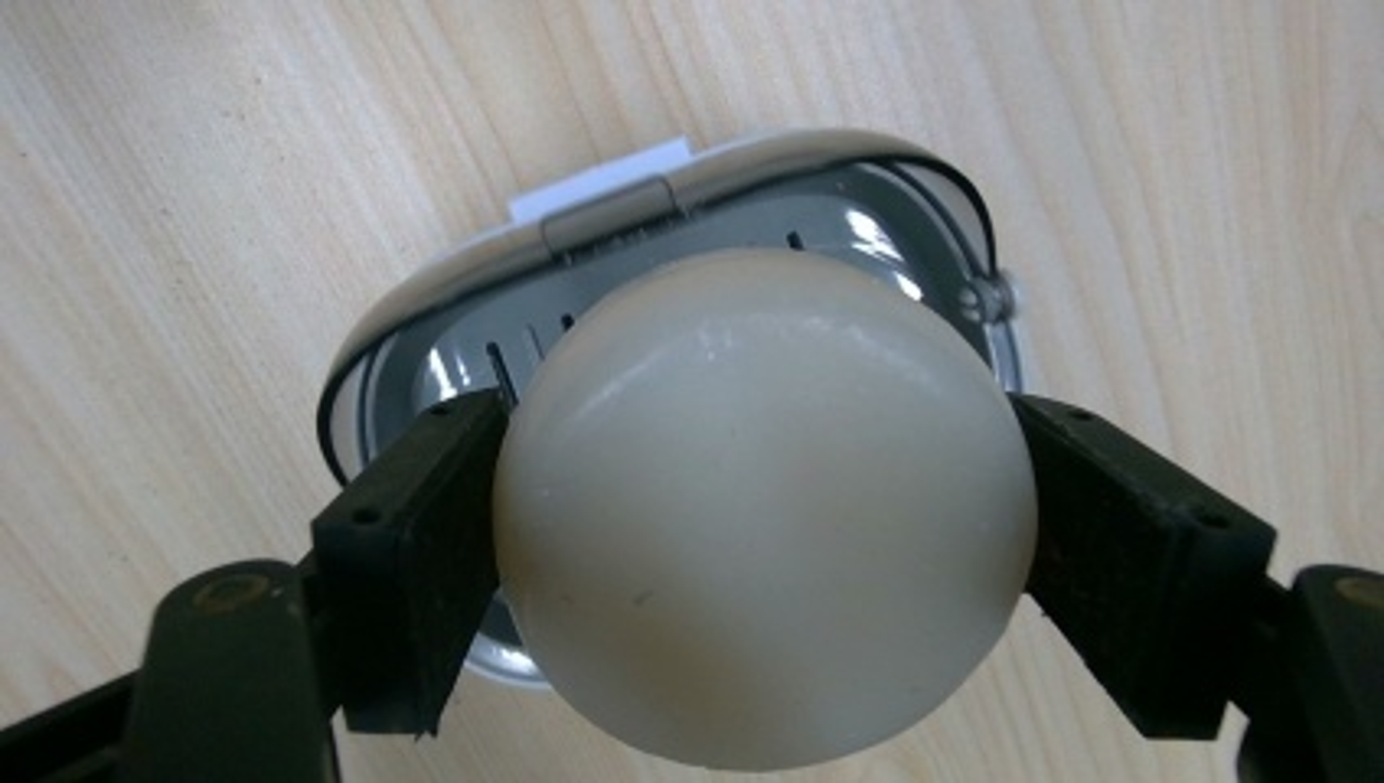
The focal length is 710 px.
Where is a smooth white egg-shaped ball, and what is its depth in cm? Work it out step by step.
Location: (765, 507)
Endpoints: (497, 510), (1033, 510)
Span in pixels = 1033 - 497 = 536 px
Real span ~ 6.2 cm
Distance = focal length * real span / span in pixels = 710 * 6.2 / 536 = 8.2 cm
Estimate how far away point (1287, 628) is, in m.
0.063
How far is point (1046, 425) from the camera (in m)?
0.087
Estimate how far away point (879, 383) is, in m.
0.075
